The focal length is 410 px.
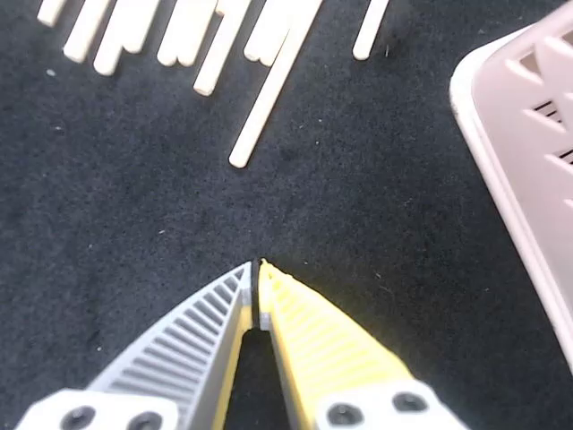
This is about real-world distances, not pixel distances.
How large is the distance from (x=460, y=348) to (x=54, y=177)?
166 mm

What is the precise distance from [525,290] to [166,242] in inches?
5.64

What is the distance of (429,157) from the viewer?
16.3 cm

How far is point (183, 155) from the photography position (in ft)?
0.499

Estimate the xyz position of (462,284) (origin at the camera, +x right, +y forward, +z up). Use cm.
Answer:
(7.3, 16.1, -2.9)

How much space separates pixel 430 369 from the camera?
0.158m

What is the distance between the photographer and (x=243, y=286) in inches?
4.78

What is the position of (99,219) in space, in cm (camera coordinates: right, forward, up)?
(-6.4, 14.7, -0.3)

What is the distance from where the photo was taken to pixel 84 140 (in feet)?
0.486

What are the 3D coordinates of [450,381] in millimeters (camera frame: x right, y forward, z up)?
(68, 159, -66)

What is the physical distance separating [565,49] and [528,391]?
0.129m

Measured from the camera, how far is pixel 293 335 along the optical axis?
0.331 feet

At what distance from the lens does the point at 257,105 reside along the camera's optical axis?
15.6 centimetres

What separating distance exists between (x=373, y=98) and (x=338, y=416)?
12.3cm

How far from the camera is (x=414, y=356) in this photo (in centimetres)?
15.8

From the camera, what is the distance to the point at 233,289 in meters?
0.122

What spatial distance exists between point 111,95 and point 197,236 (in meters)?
0.061
